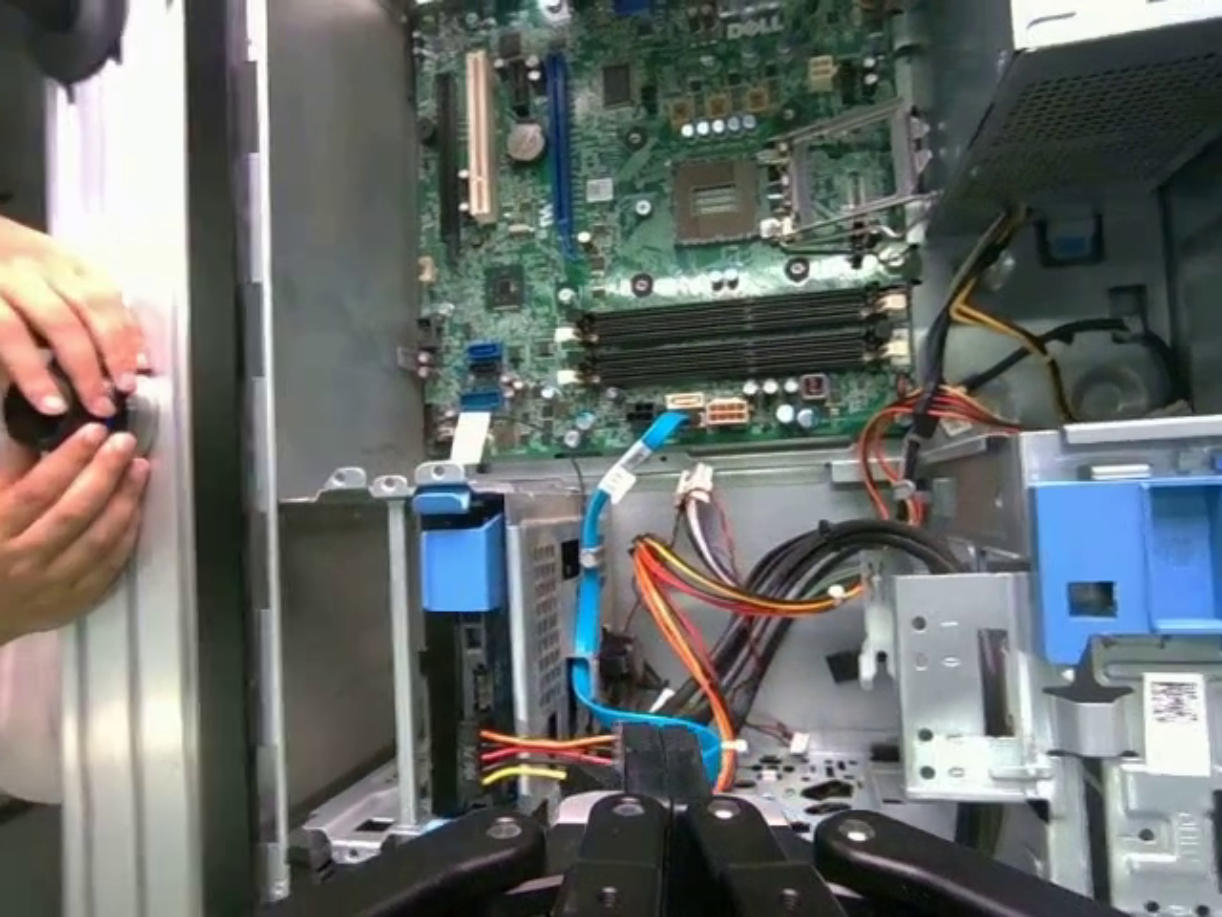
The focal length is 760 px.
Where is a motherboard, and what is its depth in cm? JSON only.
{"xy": [669, 190], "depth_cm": 38.2}
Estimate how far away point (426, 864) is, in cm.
9.7
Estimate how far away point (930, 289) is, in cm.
36.0
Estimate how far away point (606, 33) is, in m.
0.39
